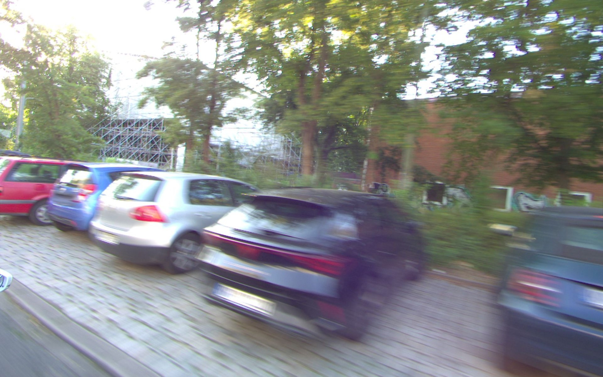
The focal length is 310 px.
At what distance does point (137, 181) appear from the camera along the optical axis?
511 cm

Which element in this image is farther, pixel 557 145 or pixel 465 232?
pixel 557 145

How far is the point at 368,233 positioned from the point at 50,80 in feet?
62.9

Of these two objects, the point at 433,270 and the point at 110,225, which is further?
the point at 433,270

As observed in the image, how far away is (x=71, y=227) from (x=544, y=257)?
7.53 meters

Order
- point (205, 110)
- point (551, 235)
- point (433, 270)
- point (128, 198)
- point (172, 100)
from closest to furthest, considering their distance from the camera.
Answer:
point (551, 235)
point (128, 198)
point (433, 270)
point (172, 100)
point (205, 110)

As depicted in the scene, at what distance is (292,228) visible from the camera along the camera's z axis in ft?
9.15

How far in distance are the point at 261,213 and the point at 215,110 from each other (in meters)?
7.55

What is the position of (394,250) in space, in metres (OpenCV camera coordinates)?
(1.06, 0.59, 3.57)

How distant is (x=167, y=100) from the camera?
8.79 m

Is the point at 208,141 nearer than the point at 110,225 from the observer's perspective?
No

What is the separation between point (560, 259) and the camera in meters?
2.54

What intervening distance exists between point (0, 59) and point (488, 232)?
20.0 metres

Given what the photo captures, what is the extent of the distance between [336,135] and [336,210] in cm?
1590

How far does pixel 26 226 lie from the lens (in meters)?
6.86

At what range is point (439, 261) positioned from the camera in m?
6.10

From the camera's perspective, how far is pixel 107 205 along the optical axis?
178 inches

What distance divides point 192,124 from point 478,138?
8.45m

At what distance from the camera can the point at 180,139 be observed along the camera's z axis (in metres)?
12.4

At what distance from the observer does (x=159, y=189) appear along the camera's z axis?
4.47 metres

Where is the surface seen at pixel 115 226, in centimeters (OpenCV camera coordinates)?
(-267, 40, 441)

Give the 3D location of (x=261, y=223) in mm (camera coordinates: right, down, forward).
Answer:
(-397, 241, 2942)

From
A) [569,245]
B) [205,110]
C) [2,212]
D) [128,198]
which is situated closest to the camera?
[569,245]
